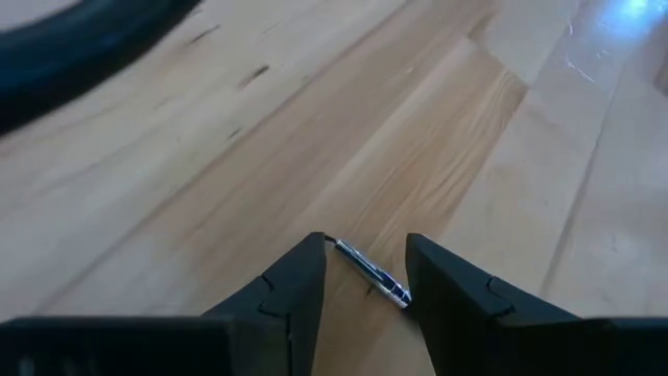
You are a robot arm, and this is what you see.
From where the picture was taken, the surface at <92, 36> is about 11.3 cm away.
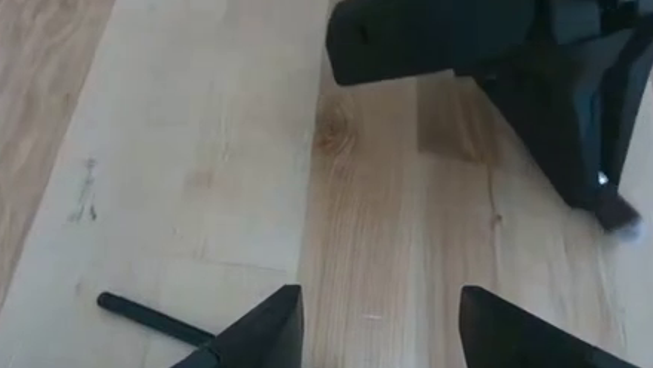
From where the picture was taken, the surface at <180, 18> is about 20.4 cm away.
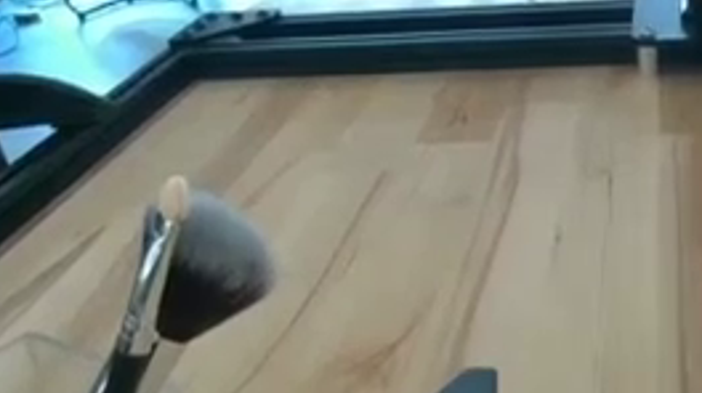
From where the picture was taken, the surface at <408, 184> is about 43.7 cm away.
